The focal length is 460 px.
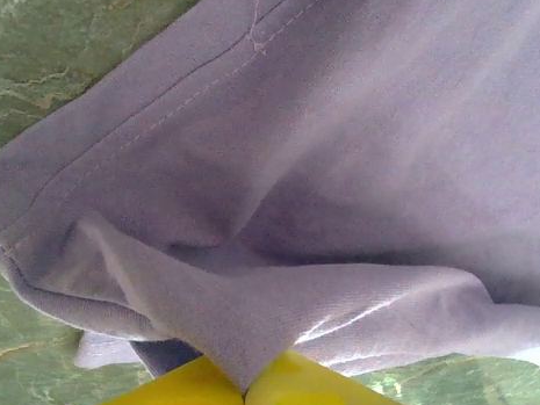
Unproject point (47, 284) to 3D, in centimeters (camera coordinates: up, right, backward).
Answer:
(-2.5, -6.8, -13.6)

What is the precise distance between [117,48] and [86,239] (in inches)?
2.22

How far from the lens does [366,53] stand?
0.123m

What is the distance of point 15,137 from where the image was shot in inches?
4.68

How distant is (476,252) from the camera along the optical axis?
222 mm

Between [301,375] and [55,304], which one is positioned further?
[55,304]

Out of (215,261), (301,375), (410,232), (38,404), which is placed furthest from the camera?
(38,404)

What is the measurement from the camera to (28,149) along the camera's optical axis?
12.1cm

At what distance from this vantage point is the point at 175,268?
111 millimetres

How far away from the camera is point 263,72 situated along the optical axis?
0.125 m

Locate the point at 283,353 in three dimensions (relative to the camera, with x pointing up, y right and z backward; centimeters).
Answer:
(-2.8, 0.3, -8.5)

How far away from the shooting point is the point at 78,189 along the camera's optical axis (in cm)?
13.3

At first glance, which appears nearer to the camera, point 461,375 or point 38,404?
point 38,404

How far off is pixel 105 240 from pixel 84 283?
0.018 metres

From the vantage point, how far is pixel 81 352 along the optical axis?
189mm

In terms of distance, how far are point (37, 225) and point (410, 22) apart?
0.390ft

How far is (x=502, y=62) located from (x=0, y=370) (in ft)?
0.742

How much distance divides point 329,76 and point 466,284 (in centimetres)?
14.4

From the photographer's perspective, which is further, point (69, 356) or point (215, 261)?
point (69, 356)

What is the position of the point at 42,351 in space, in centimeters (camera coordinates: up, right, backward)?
(-6.3, -9.7, -18.9)

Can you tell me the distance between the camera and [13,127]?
0.386 feet

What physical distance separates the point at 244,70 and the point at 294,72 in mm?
14

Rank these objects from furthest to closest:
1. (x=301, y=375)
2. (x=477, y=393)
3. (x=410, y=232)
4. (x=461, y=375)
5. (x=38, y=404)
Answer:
1. (x=477, y=393)
2. (x=461, y=375)
3. (x=38, y=404)
4. (x=410, y=232)
5. (x=301, y=375)
